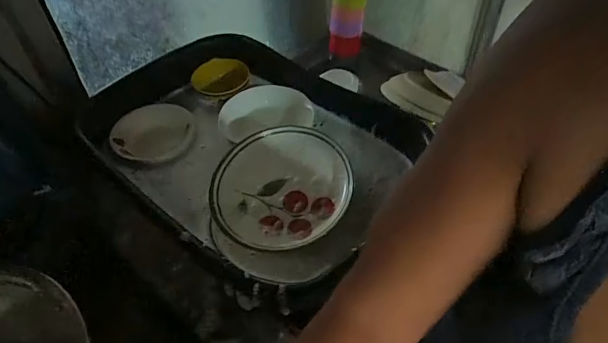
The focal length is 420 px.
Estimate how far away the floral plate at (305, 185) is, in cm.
62.7
